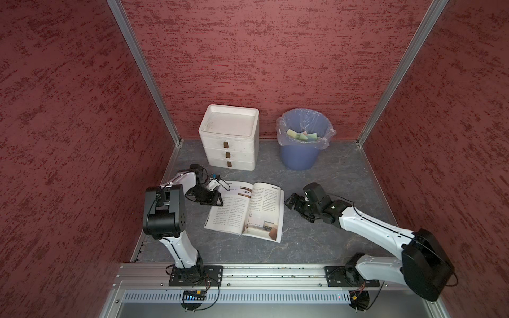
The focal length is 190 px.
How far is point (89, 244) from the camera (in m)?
0.628
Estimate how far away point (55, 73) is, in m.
0.522
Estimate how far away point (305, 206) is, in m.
0.746
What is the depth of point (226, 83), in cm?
96.0
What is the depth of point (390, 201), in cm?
99.6
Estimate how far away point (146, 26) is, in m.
0.780
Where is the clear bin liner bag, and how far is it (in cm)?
(296, 120), 100.6 cm
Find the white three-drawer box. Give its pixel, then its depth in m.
(229, 136), 0.907 m
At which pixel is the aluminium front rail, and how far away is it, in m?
(240, 278), 0.767 m
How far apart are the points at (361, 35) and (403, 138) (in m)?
0.500
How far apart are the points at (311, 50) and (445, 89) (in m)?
0.523
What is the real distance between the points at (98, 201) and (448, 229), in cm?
123.8
